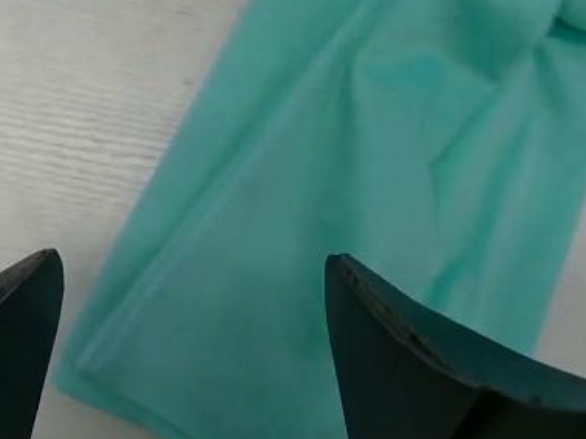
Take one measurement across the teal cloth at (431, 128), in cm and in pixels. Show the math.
Real size ≈ 15.6 cm
Endpoints: (239, 22), (579, 211)
Size in the image = √((579 − 239)² + (211 − 22)²) = 389 px
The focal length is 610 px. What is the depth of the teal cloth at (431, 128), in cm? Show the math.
Distance from the camera = focal length × real size / size in the image = 610 × 15.6 / 389 = 24.5 cm
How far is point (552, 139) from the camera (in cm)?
24.1
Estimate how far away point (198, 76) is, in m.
0.227
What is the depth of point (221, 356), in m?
0.219
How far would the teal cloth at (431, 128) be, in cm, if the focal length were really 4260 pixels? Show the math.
Distance from the camera = focal length × real size / size in the image = 4260 × 15.6 / 389 = 170.8 cm
